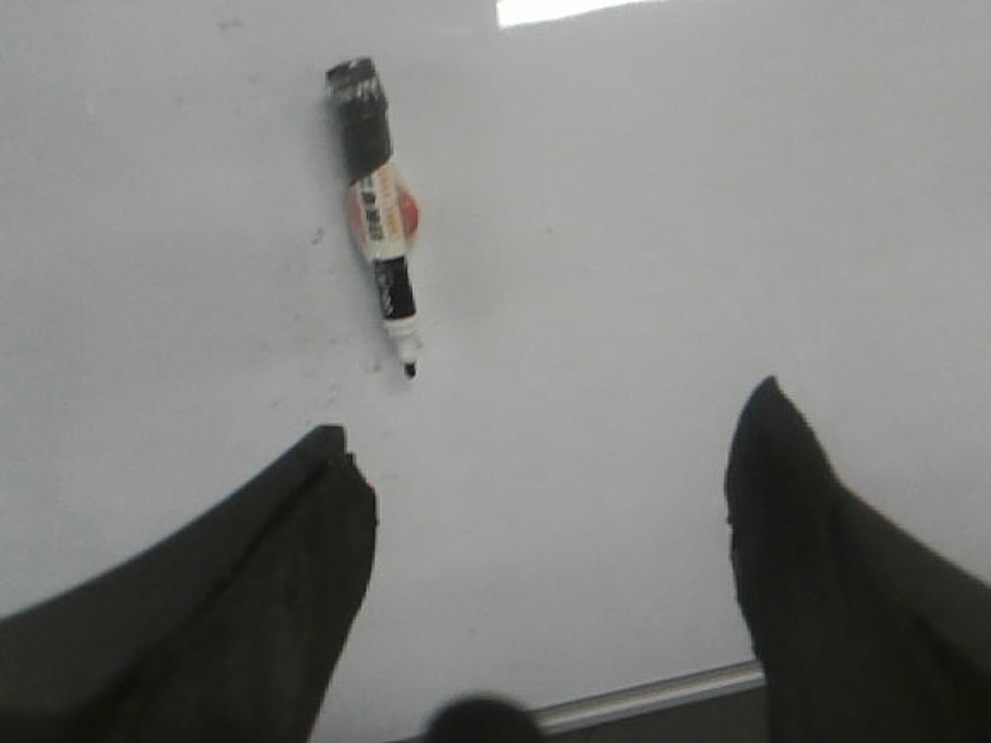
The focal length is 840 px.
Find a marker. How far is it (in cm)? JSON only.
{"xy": [355, 88], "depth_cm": 32.4}
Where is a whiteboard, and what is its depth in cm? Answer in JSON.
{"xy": [812, 170], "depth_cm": 38.7}
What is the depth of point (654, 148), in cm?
37.5
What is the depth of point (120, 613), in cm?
7.0
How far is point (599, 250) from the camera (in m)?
0.386
